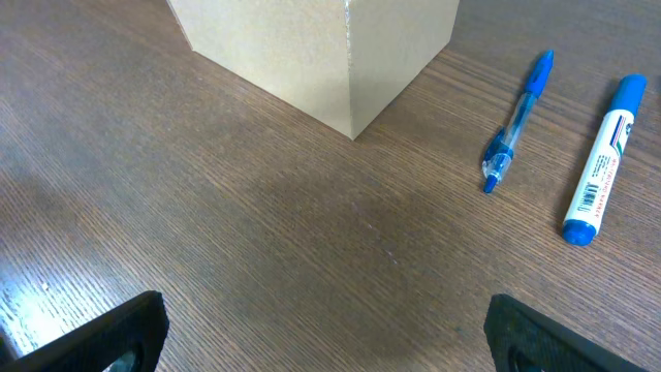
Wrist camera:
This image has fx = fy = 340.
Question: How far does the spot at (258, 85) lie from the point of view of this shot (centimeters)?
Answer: 28.0 cm

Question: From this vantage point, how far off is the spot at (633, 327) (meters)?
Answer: 0.163 m

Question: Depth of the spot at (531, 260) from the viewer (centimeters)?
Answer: 18.4 cm

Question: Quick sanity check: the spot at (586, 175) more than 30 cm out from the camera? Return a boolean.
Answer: false

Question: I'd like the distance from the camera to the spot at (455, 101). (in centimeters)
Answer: 25.1 cm

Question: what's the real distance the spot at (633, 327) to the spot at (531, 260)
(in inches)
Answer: 2.0 in

